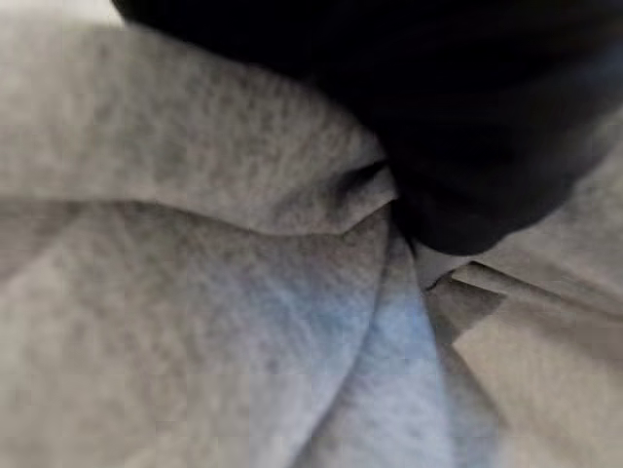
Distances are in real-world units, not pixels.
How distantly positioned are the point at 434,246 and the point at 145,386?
6.1cm

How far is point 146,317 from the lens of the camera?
1.67 inches

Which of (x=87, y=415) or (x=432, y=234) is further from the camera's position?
(x=432, y=234)

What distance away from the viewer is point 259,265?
0.193 ft

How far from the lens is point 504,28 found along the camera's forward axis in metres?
0.036

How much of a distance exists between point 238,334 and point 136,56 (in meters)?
0.043

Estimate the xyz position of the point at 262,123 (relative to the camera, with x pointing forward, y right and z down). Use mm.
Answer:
(53, -10, -22)

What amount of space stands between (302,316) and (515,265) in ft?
0.227

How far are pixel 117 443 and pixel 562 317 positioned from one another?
11.5 cm

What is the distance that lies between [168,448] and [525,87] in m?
0.068

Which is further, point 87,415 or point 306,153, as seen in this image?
point 306,153

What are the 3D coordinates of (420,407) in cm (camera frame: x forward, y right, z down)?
(6.5, 2.1, 3.3)

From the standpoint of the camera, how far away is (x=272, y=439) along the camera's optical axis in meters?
0.051

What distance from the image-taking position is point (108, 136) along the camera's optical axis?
4.3cm

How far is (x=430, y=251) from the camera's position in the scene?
0.239ft

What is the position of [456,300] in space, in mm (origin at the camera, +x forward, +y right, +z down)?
(97, 44, 16)

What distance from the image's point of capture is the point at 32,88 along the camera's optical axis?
3.8cm

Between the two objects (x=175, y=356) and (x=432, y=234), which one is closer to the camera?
(x=175, y=356)

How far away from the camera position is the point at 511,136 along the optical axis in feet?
0.154

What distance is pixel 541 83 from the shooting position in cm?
3.9

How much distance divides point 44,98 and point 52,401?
37mm
